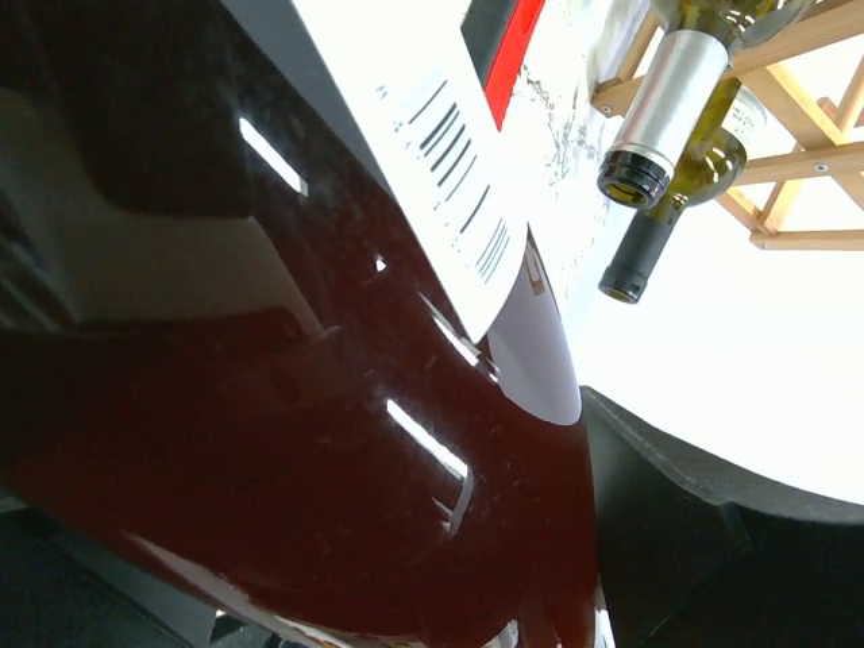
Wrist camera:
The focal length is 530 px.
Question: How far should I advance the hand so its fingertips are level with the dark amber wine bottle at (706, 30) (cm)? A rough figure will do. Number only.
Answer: 15

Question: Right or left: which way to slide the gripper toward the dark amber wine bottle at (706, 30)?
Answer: right

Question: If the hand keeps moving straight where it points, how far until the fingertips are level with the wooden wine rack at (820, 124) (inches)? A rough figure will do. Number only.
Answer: 9

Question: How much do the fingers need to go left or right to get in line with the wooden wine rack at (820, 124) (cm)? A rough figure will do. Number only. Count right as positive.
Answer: 24

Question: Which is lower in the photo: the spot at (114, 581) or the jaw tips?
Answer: the spot at (114, 581)

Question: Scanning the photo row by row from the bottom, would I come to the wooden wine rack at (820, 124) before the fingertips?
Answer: no

